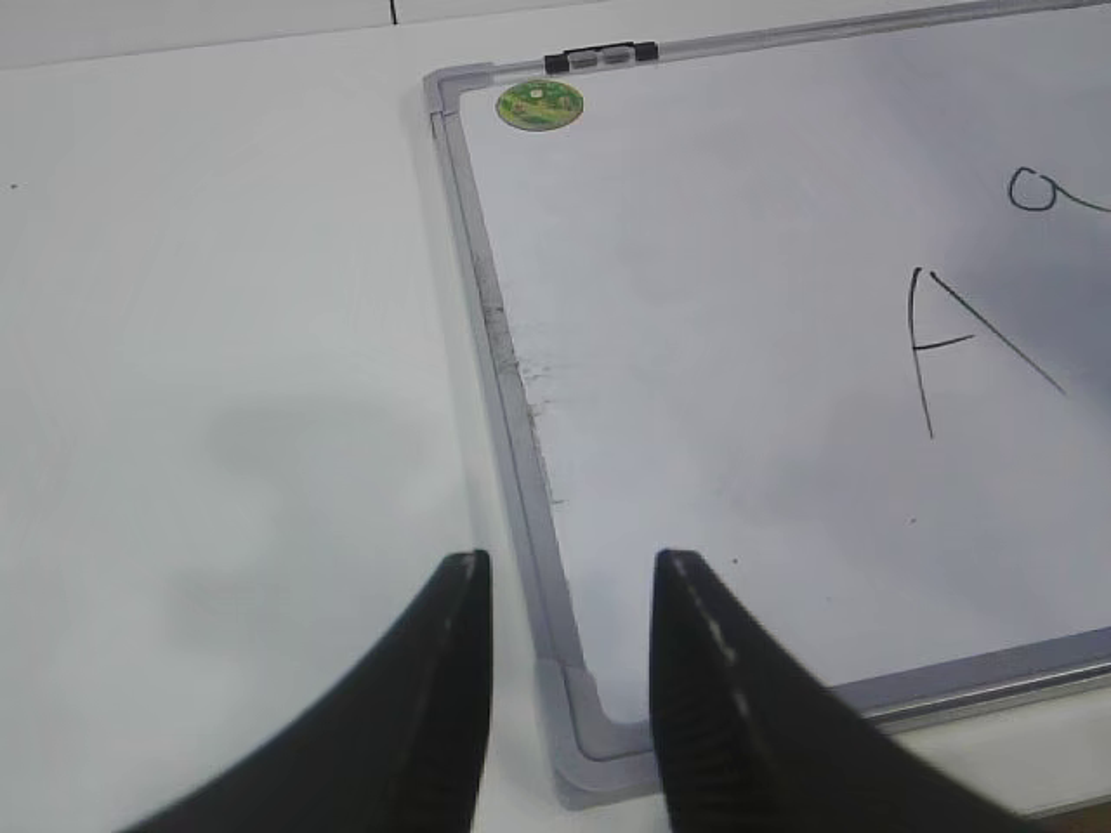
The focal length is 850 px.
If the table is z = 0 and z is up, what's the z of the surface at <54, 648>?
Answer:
Around 0.0 centimetres
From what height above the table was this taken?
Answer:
Around 31.5 centimetres
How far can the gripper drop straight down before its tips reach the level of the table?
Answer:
Around 19.9 centimetres
